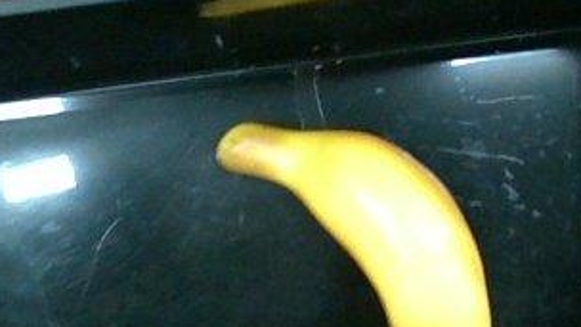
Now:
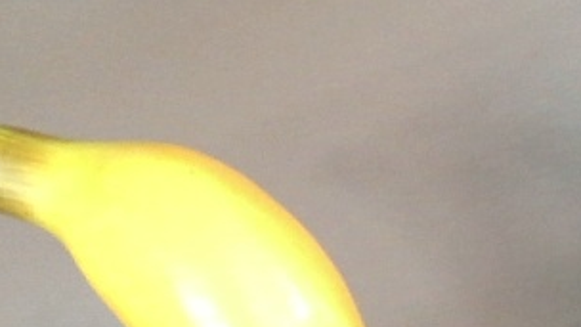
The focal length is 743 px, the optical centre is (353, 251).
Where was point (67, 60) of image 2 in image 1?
out of view
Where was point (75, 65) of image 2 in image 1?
out of view
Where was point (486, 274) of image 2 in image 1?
out of view
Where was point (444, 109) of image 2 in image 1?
out of view
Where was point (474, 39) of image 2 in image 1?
out of view
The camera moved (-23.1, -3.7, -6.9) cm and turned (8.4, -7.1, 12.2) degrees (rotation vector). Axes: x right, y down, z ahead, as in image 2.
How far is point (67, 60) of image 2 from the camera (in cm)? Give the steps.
Match in image 1: out of view, so can't triangulate
Depth ≈ 36.3 cm
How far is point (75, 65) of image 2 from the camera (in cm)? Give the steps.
Match in image 1: out of view, so can't triangulate
Depth ≈ 36.3 cm
